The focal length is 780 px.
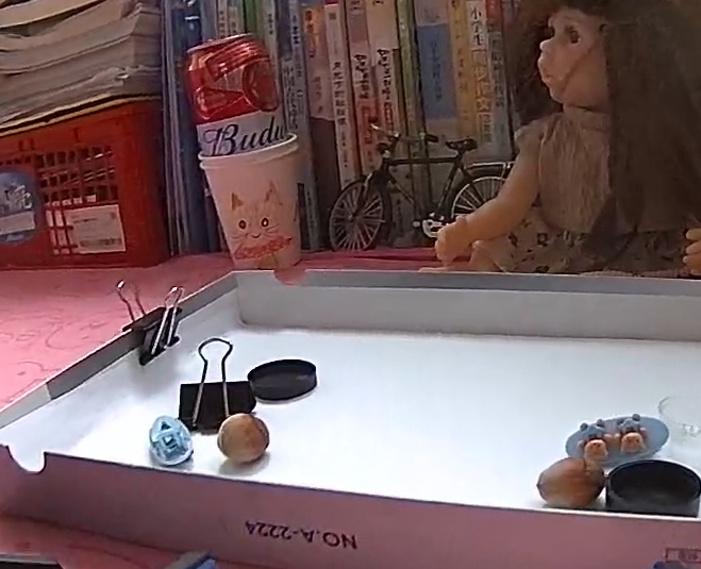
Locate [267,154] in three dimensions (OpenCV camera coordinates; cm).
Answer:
(-6.2, -9.7, 58.4)

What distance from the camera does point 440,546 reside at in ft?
0.703

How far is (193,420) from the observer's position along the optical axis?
13.54 inches

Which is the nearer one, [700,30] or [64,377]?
[64,377]

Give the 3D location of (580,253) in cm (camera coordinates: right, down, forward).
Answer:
(14.3, -2.1, 48.3)

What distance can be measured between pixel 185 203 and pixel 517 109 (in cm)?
30.7

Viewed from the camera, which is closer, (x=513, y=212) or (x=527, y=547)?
(x=527, y=547)

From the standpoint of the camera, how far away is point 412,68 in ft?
2.061

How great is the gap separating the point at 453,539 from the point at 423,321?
0.769 feet

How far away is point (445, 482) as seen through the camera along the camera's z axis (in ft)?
0.934

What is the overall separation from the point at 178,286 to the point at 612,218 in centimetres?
33.0

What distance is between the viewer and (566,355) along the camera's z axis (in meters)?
0.388

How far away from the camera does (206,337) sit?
449mm

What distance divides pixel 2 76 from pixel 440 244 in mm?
488

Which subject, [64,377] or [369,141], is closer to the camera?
[64,377]

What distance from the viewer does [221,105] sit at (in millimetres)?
576

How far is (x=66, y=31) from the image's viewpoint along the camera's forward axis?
661 mm

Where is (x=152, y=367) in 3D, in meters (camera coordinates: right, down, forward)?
(-0.103, 0.041, 0.401)

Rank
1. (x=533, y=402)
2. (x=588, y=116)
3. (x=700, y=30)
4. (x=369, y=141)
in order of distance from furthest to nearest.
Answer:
(x=369, y=141) → (x=588, y=116) → (x=700, y=30) → (x=533, y=402)

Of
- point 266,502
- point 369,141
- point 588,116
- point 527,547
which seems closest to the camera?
point 527,547

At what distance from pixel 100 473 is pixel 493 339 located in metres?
0.230

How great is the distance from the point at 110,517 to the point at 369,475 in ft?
0.325

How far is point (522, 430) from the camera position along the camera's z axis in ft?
1.037
